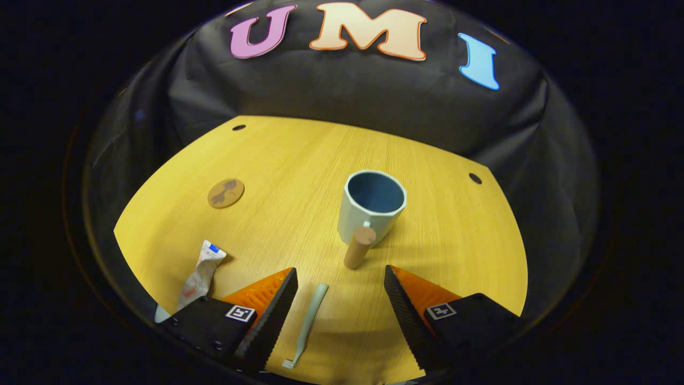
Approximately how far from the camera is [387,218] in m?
0.179

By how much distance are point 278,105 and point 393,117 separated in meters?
0.434

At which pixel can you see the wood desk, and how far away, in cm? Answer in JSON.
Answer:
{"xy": [299, 160], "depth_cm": 39.7}

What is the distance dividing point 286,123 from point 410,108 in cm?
43.8

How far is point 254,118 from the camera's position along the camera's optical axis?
22.50 inches

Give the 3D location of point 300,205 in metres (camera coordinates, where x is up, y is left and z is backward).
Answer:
(-0.017, 0.076, -0.298)

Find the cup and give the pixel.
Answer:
(372,207)

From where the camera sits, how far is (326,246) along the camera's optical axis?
0.246 metres

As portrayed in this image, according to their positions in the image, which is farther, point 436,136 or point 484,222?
point 436,136

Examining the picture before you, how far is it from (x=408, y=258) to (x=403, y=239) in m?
0.040

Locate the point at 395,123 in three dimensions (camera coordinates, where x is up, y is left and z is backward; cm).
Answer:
(28.8, -18.3, -52.4)

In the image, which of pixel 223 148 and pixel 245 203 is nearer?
pixel 245 203

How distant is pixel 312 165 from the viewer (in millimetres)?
387

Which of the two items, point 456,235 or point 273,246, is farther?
point 456,235

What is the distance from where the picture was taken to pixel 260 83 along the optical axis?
0.445 m

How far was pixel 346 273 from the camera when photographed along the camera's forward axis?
0.711 ft

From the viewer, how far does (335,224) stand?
0.276 metres

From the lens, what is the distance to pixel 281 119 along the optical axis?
579mm

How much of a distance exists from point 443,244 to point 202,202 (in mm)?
486
